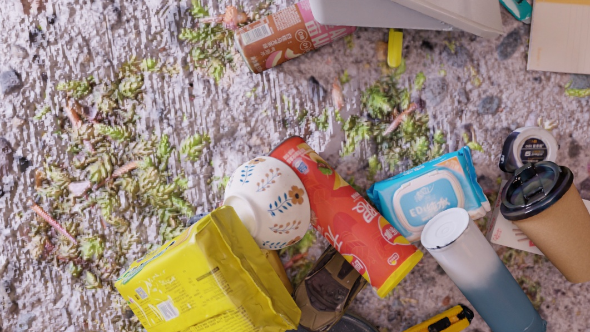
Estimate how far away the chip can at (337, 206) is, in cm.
61.5
